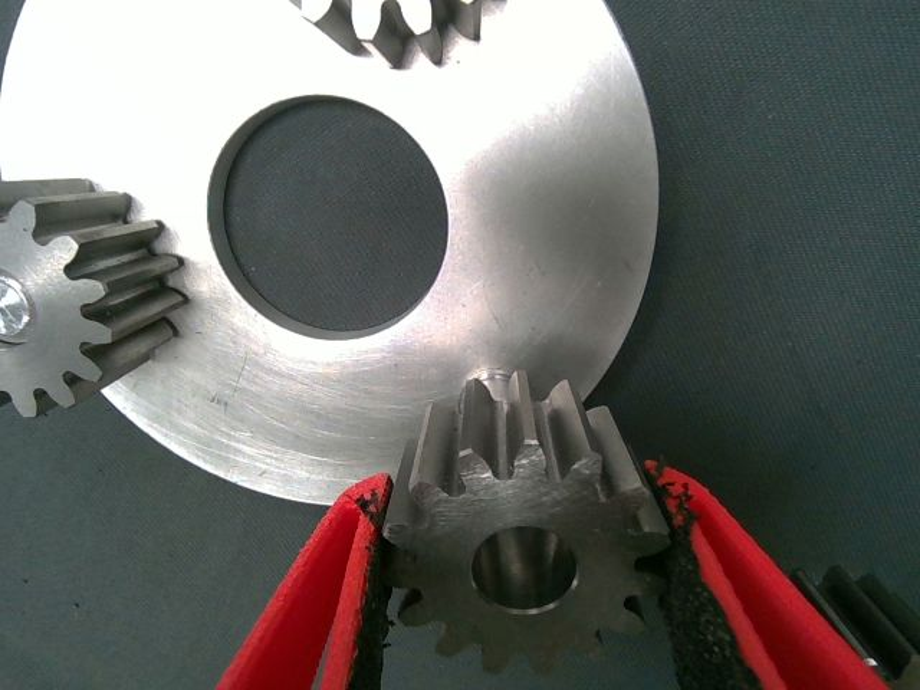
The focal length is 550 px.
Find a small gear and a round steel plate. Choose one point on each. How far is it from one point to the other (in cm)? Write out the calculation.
Small gear: at (88, 301), depth ≈ 9.2 cm
Round steel plate: at (130, 94), depth ≈ 10.6 cm
Difference across the image ≈ 4.1 cm
Depth difference = 10.6 − 9.2 = 1.4 cm
Straight-line distance = √(difference across the image² + depth difference²) = √(4.1² + 1.4²) = 4.3 cm
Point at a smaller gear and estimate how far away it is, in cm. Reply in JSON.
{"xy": [381, 28], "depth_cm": 8.3}
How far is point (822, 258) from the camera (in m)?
0.125
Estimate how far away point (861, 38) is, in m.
0.112
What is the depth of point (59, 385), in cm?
9.7
